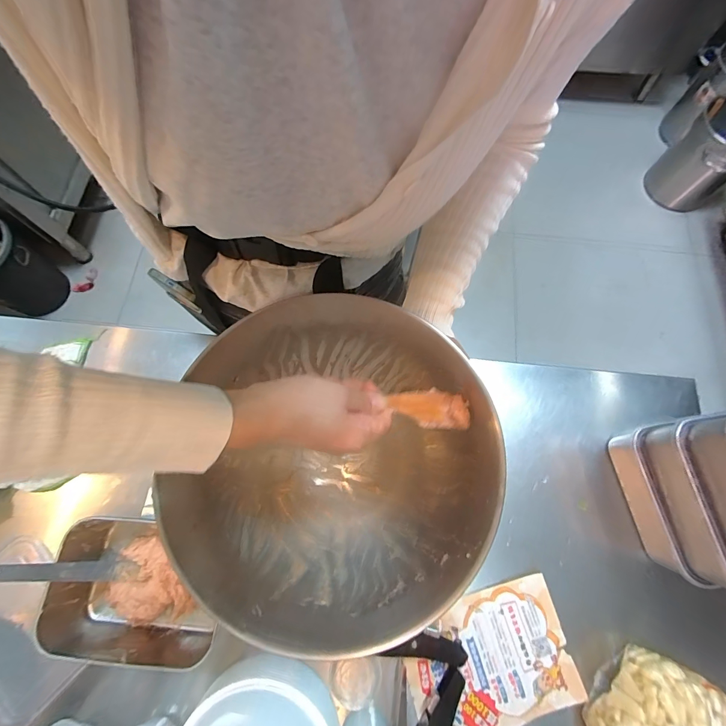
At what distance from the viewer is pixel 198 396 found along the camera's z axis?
7.43 inches

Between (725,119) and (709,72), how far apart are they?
13.04 inches

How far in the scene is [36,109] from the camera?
3.880 feet

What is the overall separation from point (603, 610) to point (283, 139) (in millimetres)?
630

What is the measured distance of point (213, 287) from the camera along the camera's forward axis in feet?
1.150

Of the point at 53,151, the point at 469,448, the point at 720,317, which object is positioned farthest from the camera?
the point at 720,317

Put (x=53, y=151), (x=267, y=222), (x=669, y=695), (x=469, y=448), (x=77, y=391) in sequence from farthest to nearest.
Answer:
(x=53, y=151), (x=669, y=695), (x=469, y=448), (x=267, y=222), (x=77, y=391)

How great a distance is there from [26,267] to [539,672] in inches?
68.89

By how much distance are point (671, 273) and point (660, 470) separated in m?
1.748

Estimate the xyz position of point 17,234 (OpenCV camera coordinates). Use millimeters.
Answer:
(-1200, -447, 1187)

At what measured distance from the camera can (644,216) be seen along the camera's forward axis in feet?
5.751

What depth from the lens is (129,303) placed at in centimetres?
138.6

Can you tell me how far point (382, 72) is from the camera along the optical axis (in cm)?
16.9

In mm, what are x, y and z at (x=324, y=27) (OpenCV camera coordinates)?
(-16, -139, 142)

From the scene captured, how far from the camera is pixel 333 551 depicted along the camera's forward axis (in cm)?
38.6

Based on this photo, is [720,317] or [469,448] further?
[720,317]

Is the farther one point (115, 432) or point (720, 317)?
point (720, 317)

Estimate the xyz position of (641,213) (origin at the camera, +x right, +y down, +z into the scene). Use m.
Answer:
(1.444, -0.777, 1.775)

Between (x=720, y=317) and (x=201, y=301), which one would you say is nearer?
(x=201, y=301)

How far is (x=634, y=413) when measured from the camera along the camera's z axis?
495 mm

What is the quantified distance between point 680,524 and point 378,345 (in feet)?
1.292

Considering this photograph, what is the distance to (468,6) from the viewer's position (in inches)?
6.22

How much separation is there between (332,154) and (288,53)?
49 millimetres
